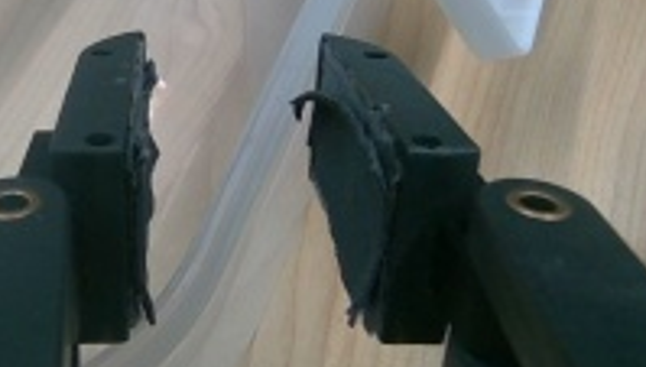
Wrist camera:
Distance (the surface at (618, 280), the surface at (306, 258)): 131 mm
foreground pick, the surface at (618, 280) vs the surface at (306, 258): the surface at (618, 280)
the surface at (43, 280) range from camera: 63 mm
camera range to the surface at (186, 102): 222 mm
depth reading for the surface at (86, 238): 80 mm
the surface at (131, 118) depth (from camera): 86 mm
